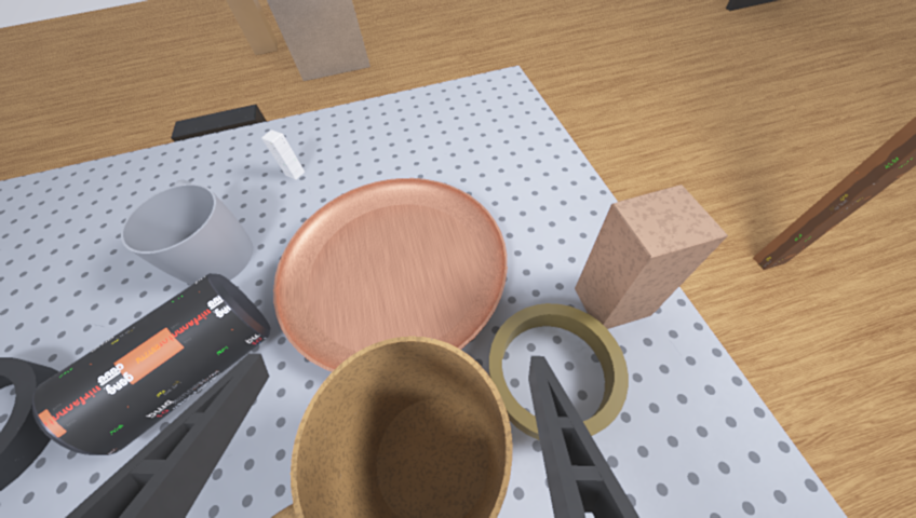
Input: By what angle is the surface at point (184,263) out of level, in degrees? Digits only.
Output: 89
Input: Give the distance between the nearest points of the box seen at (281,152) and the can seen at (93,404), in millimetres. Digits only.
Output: 151
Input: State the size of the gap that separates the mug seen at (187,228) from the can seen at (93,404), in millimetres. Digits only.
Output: 26
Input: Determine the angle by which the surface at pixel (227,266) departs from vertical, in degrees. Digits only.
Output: 6
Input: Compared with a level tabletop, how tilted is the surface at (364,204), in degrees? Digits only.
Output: 26
